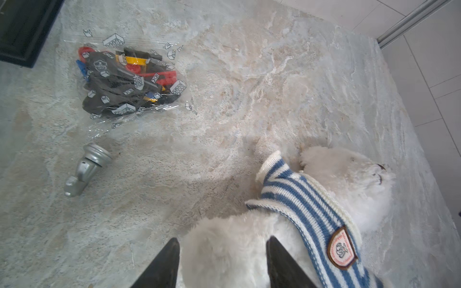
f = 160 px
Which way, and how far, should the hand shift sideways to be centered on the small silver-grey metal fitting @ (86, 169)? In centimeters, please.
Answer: Left 13.5 cm
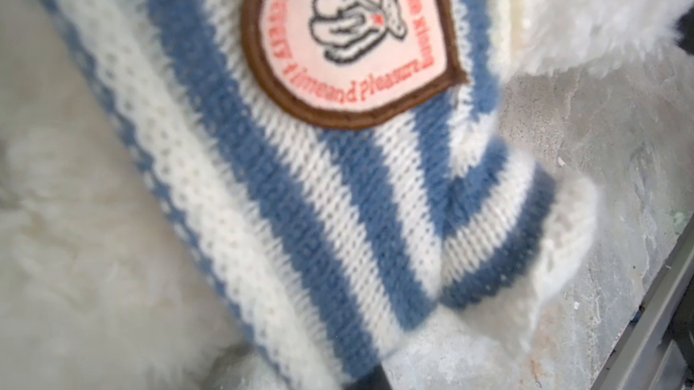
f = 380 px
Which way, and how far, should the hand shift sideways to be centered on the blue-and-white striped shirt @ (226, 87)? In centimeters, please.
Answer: Left 1.7 cm
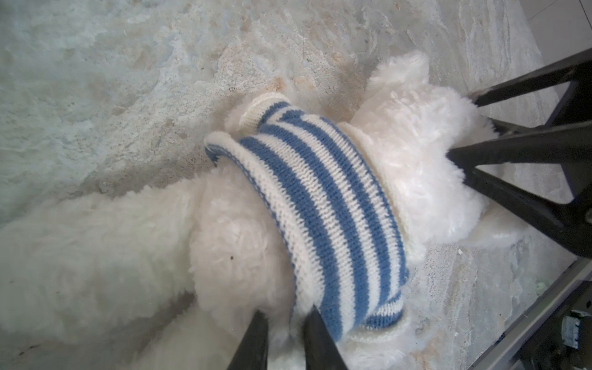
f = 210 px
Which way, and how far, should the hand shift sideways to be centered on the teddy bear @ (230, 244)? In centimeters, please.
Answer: Left 2.4 cm
